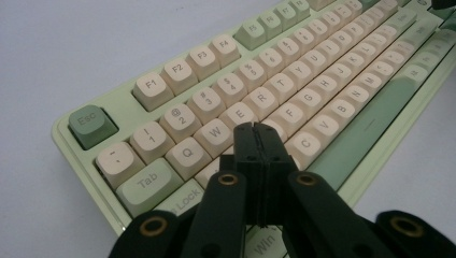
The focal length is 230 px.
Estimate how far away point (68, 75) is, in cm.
18.4
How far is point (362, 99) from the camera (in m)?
0.149
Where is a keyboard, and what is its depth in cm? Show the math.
Position in the image: (329, 69)
Opposite edges: (52, 135), (438, 87)
Size in the image = sqrt((438 - 52)^2 + (135 - 87)^2) = 389 px
True size: about 25.6 cm
Depth = focal length * true size / size in the image = 230 * 25.6 / 389 = 15.1 cm
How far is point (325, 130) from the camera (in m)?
0.134
